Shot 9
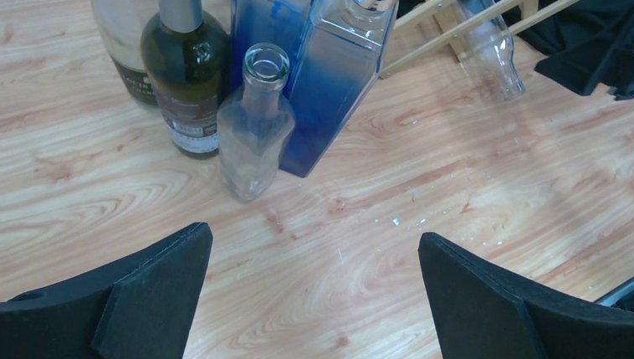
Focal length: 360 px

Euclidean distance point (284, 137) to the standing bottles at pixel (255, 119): 4 cm.
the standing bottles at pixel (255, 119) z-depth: 27 cm.
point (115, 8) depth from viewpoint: 31 cm.
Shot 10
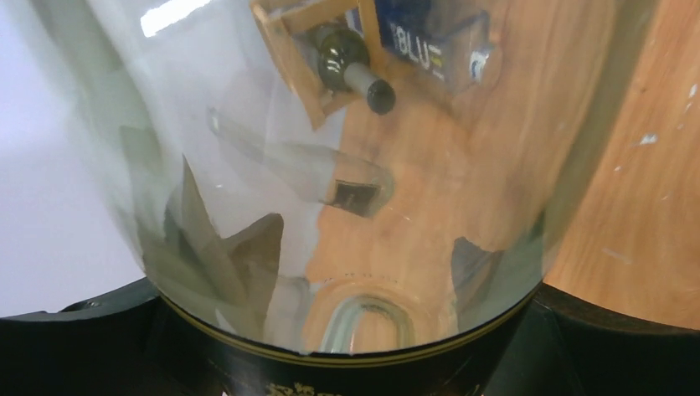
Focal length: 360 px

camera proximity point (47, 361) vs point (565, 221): Point (47, 361).
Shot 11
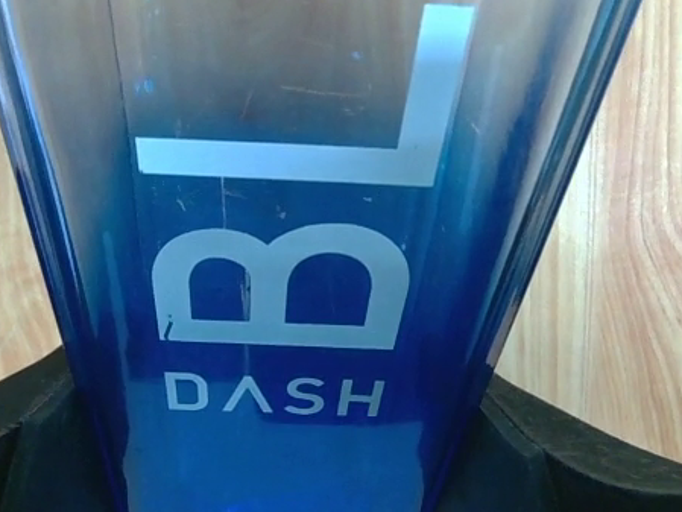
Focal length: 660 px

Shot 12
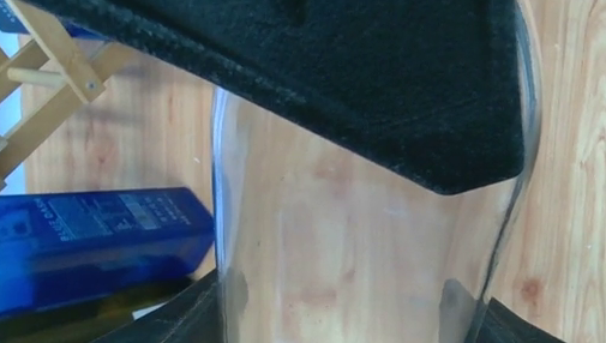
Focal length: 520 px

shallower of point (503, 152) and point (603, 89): Point (503, 152).
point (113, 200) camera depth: 41 cm.
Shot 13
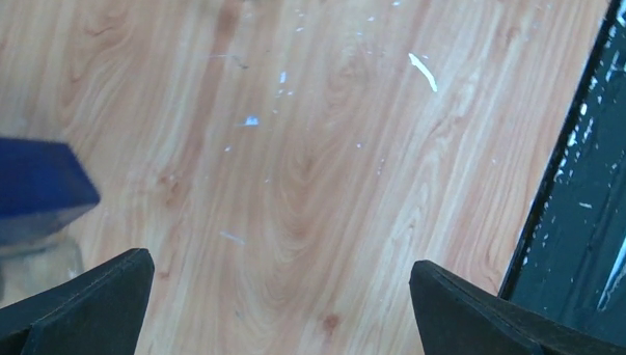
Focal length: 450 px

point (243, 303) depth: 36 cm.
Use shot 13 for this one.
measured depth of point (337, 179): 35 cm.
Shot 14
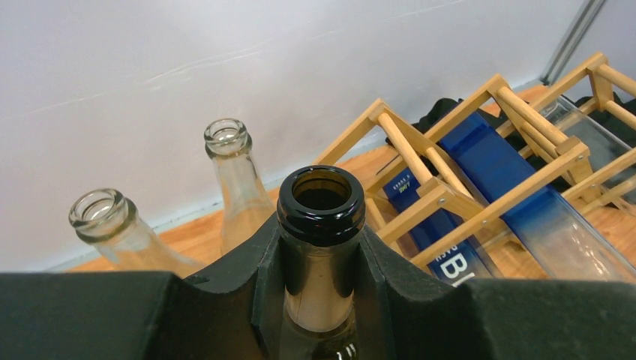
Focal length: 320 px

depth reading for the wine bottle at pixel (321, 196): 11 cm.
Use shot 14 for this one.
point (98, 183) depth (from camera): 43 cm.
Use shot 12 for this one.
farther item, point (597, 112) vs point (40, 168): Point (40, 168).
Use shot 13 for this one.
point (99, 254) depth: 36 cm.
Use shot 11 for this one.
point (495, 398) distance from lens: 10 cm.
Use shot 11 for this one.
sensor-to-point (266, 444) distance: 9 cm.
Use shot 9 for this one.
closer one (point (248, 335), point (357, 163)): Point (248, 335).
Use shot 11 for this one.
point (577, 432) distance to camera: 9 cm.
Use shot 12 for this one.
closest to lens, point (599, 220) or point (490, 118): Point (490, 118).
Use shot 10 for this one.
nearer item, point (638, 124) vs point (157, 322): Point (157, 322).
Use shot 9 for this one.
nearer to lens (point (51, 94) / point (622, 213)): Point (51, 94).
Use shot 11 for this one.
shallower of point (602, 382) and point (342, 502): Point (342, 502).
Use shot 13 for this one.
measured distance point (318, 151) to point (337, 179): 3 cm.
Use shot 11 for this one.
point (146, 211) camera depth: 6 cm.
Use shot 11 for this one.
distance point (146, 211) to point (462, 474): 7 cm.
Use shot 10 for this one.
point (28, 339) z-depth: 5 cm.
